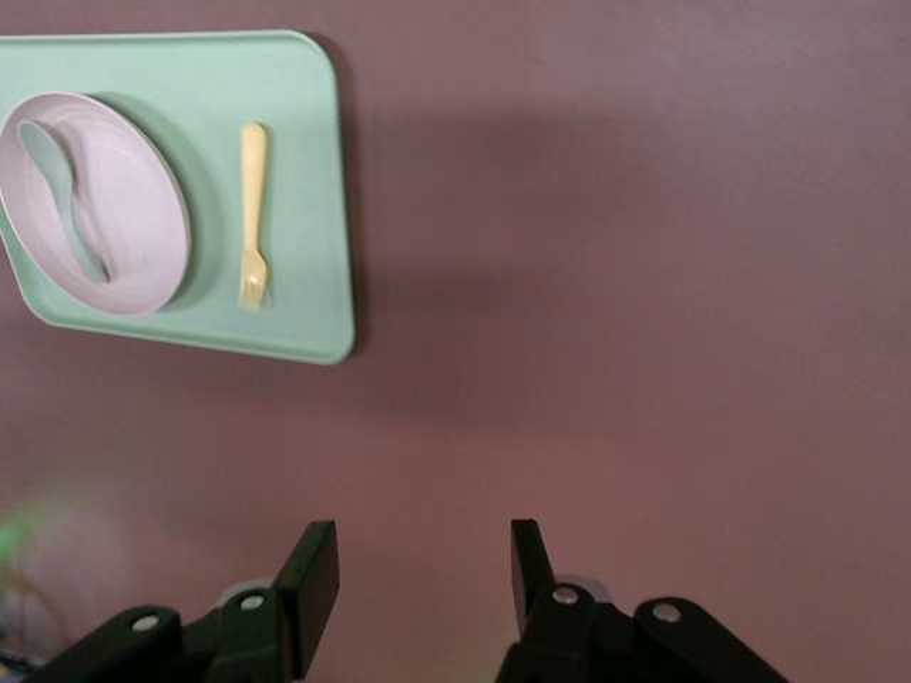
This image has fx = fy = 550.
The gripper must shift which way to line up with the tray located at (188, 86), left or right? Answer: left
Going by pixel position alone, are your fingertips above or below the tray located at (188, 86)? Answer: below
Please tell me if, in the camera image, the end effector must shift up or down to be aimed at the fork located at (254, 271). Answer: up
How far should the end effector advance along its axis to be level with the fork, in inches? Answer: around 13.2 inches
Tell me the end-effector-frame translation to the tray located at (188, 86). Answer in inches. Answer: left 7.9 inches; up 9.1 inches; forward 11.9 inches
